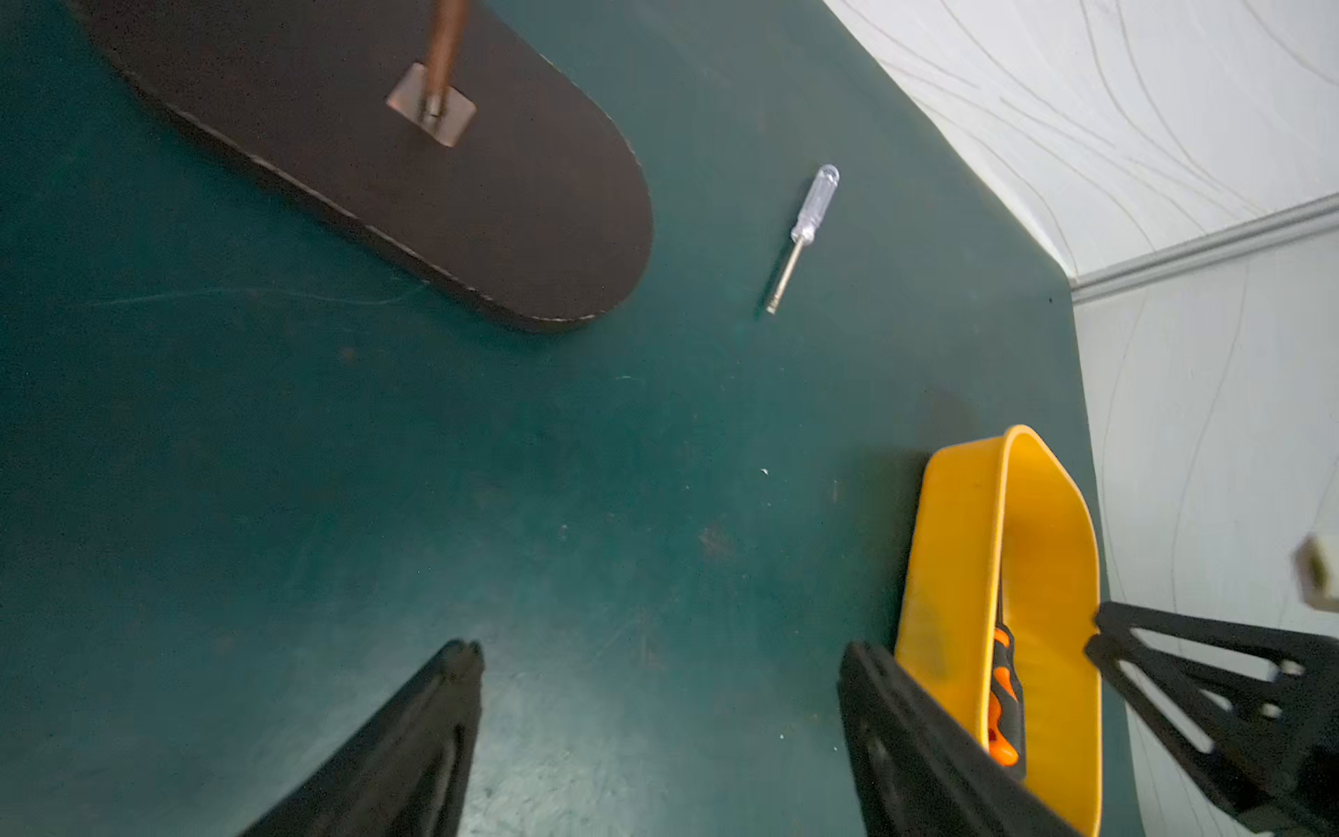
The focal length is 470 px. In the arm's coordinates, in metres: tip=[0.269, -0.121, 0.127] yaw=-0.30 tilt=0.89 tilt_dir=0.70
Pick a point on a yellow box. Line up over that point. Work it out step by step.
Yellow box: pixel (983, 501)
Spot straight below the gripper: (503, 602)
Gap right in the image ≈ 0.299 m
Gap up in the image ≈ 0.042 m
Image right, in the arm's axes = (cos(yaw), sin(yaw)) = (cos(-0.30), sin(-0.30)) = (0.955, -0.296)
Image up, in the arm's axes = (-sin(yaw), cos(yaw)) = (0.296, 0.955)
Move = gap right × image right + gap up × image up = 0.299 × (0.955, -0.296) + 0.042 × (0.296, 0.955) = (0.298, -0.048) m
Goal = tip + move = (0.269, -0.121) + (0.298, -0.048) = (0.567, -0.169) m
Length of the move = √(0.298² + (-0.048)²) = 0.302 m
Lined up already (within 0.02 m)? 0.302 ≥ 0.02, so no
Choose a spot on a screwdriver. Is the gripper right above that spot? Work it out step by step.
Screwdriver: pixel (825, 181)
Spot straight below the gripper: (503, 602)
Gap right in the image ≈ 0.210 m
Gap up in the image ≈ 0.261 m
Image right, in the arm's axes = (cos(yaw), sin(yaw)) = (cos(-0.30), sin(-0.30)) = (0.955, -0.296)
Image up, in the arm's axes = (-sin(yaw), cos(yaw)) = (0.296, 0.955)
Move = gap right × image right + gap up × image up = 0.210 × (0.955, -0.296) + 0.261 × (0.296, 0.955) = (0.278, 0.187) m
Goal = tip + move = (0.269, -0.121) + (0.278, 0.187) = (0.547, 0.066) m
Length of the move = √(0.278² + 0.187²) = 0.335 m
Lined up (within 0.02 m)? 0.335 ≥ 0.02, so no
